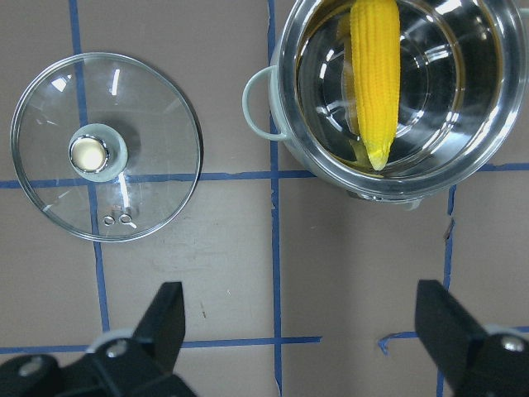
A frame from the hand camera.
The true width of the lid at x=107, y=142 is 24 cm.
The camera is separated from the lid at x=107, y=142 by 44 cm.
